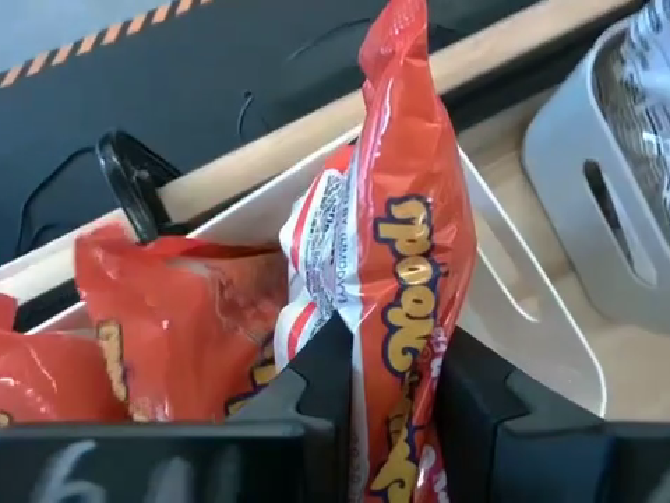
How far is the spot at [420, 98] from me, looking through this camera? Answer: About 7.8 cm.
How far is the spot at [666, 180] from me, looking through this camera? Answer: About 16.3 cm.
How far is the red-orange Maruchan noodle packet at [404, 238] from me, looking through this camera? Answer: About 7.5 cm.
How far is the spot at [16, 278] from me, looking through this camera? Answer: About 23.4 cm.
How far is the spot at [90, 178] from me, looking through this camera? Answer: About 111.0 cm.
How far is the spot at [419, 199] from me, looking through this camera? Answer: About 7.5 cm.
